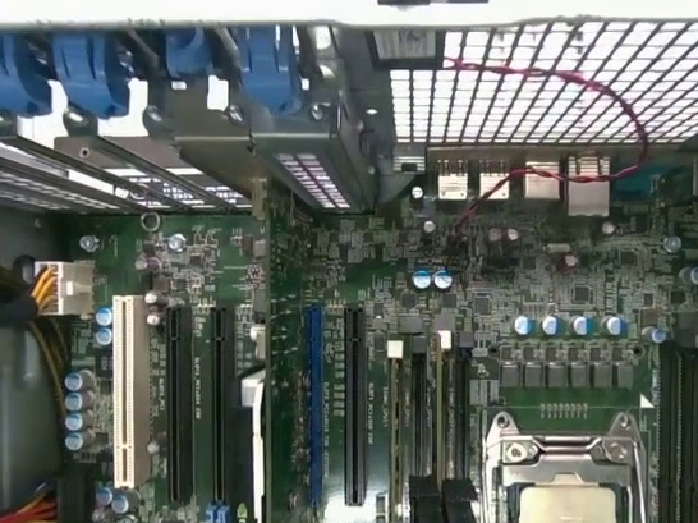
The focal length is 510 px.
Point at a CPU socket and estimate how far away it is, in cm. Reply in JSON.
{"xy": [563, 503], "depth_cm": 22.7}
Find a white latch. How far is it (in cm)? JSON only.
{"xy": [444, 339], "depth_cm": 21.7}
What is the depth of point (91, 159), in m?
0.151
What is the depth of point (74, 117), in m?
0.124
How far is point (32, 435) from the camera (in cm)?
22.0
